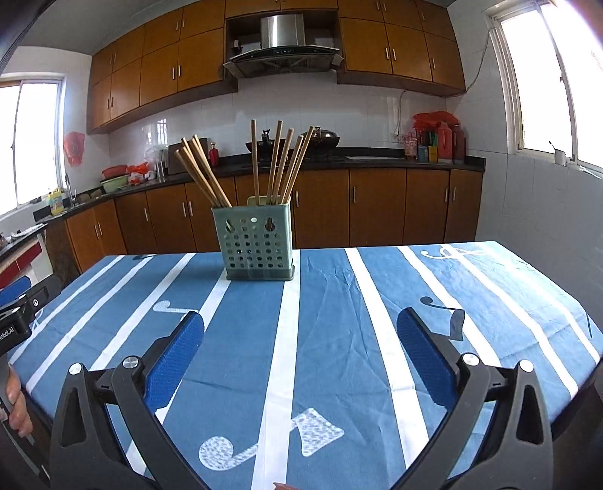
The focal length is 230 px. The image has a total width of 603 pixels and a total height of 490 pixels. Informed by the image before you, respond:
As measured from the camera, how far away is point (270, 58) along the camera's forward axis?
4.195 feet

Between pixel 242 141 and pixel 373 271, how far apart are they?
1.851 metres

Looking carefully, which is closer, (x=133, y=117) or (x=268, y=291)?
(x=268, y=291)

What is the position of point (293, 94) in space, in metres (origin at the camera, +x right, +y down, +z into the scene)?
(-0.065, -1.310, 1.719)

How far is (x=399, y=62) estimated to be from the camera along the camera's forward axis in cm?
127.1

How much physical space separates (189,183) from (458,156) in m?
2.140

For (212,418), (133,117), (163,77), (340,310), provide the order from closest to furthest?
(212,418) < (340,310) < (163,77) < (133,117)

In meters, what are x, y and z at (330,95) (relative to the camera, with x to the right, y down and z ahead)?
(0.256, -1.298, 1.722)

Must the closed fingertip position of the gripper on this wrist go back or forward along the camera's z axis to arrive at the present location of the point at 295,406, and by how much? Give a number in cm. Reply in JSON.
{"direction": "forward", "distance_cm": 6.3}

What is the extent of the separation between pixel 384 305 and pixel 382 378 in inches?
5.45

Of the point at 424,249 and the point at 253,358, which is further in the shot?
the point at 424,249

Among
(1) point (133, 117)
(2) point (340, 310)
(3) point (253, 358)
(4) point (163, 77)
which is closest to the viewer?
(3) point (253, 358)

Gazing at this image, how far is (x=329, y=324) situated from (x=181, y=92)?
1.960 metres

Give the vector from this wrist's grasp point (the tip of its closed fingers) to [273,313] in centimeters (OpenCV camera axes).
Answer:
(-4.2, 6.6, 20.7)

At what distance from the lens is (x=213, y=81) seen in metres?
1.344

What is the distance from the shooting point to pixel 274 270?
0.416 meters

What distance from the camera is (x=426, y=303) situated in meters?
0.326

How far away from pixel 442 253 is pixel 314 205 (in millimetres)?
1110

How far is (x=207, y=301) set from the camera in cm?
36.6

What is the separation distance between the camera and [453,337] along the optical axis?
0.249 meters

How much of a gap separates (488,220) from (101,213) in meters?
3.086

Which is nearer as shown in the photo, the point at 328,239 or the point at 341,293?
the point at 341,293

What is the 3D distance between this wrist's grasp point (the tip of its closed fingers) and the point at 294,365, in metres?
0.155

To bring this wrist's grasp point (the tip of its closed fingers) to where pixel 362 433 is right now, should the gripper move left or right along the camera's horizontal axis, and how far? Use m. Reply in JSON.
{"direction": "right", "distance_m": 0.055}

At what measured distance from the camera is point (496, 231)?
1325mm

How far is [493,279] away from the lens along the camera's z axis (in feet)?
1.168

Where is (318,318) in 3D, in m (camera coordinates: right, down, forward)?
(0.024, 0.105, 0.321)
